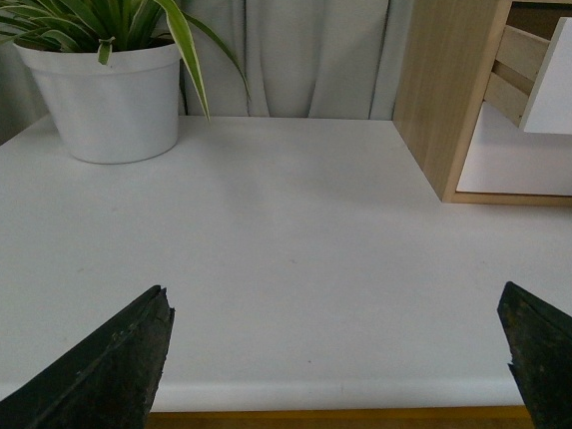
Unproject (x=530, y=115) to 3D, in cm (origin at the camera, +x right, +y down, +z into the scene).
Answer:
(18.6, -7.6, 30.0)

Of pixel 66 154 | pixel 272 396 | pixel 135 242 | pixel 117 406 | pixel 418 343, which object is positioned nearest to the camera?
pixel 117 406

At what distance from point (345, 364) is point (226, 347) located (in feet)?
0.261

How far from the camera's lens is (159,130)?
0.505m

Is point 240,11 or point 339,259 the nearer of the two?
point 339,259

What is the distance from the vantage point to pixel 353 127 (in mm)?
650

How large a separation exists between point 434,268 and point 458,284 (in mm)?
25

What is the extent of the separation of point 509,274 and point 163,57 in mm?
416

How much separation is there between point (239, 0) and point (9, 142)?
377 millimetres

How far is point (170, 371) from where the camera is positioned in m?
0.248

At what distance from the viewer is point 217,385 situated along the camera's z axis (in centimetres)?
24.1

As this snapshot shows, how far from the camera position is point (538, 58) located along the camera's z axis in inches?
11.62

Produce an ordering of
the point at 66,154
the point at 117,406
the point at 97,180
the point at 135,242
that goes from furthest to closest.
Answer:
the point at 66,154
the point at 97,180
the point at 135,242
the point at 117,406

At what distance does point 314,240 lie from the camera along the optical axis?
1.222 feet

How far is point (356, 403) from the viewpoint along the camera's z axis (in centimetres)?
24.3

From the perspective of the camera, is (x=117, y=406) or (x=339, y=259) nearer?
(x=117, y=406)

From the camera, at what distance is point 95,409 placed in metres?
0.068

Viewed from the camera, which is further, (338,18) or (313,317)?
(338,18)

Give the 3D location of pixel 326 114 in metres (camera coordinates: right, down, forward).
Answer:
(0.067, -0.164, 0.654)

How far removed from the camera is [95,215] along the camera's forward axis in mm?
402

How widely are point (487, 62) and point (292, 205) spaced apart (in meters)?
0.227

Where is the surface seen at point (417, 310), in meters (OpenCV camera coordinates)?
(0.099, 0.072, 0.296)

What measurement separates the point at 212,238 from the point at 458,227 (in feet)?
0.795
